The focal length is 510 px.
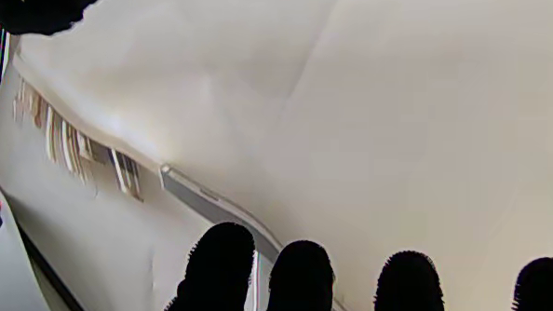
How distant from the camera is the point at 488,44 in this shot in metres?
0.464

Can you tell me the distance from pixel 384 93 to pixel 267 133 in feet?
0.472

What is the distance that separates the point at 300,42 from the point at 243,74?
85 mm

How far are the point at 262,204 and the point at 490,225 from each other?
24.1cm

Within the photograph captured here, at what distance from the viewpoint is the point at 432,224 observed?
0.485 m

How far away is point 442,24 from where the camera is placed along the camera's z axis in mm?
484

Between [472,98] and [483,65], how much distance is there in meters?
0.030

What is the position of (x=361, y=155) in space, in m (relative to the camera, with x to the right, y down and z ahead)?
(0.084, 0.000, 0.525)

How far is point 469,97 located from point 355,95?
10.9 centimetres

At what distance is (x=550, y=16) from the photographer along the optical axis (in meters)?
0.438

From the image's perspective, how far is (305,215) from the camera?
561 mm

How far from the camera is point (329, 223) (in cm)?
54.4

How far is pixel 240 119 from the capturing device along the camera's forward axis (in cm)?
61.4

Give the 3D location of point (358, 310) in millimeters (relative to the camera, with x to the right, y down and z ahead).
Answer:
(80, 153, 524)

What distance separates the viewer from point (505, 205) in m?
0.455

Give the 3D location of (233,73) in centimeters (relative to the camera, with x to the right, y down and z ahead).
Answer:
(-5.4, -10.2, 62.0)

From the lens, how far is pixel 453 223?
18.67 inches

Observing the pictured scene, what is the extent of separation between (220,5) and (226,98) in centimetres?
11.8
